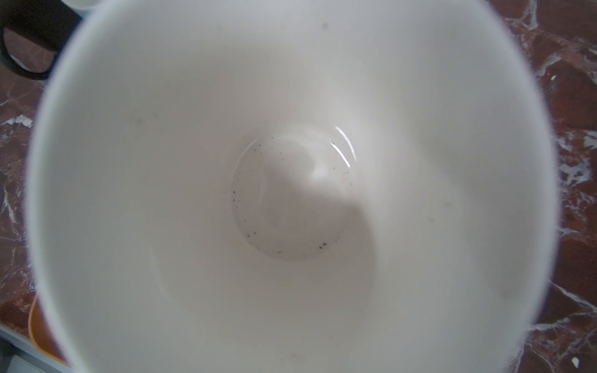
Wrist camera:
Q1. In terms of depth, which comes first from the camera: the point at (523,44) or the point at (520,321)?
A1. point at (520,321)

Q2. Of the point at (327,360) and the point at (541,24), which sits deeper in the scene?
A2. point at (541,24)

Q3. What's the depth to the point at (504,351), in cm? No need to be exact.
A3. 5

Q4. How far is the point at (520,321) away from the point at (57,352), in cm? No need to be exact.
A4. 39

